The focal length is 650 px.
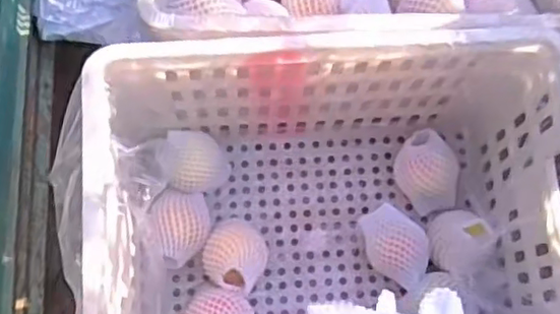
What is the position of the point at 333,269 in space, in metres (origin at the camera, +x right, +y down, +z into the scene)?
(0.078, 0.164, 0.933)

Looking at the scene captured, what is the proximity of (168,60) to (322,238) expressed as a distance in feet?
1.250

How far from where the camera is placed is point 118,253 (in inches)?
27.94

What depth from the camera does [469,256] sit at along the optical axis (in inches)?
32.38

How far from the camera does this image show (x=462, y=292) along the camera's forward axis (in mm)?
836

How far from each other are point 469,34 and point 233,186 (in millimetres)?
409

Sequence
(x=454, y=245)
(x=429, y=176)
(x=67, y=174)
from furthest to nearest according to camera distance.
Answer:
(x=429, y=176) → (x=454, y=245) → (x=67, y=174)

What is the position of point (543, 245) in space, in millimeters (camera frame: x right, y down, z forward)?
(320, 108, 784)

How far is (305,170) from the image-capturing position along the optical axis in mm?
970

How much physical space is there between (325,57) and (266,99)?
0.147 meters

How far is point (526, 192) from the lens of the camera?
0.805 metres

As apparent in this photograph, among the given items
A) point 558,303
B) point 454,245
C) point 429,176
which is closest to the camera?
point 558,303

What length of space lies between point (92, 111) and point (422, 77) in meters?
0.397

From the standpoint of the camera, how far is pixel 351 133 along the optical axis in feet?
3.216

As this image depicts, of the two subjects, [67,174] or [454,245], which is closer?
[67,174]

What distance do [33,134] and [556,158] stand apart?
69.5 centimetres

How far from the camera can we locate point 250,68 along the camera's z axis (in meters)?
0.742

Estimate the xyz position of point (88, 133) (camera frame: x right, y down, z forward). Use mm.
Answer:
(-197, -24, 666)

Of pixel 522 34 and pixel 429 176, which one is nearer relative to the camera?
pixel 522 34

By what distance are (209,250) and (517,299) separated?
41.6cm

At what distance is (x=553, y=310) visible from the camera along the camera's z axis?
76.7 cm

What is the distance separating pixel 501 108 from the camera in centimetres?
86.3

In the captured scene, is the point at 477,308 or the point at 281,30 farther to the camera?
the point at 477,308
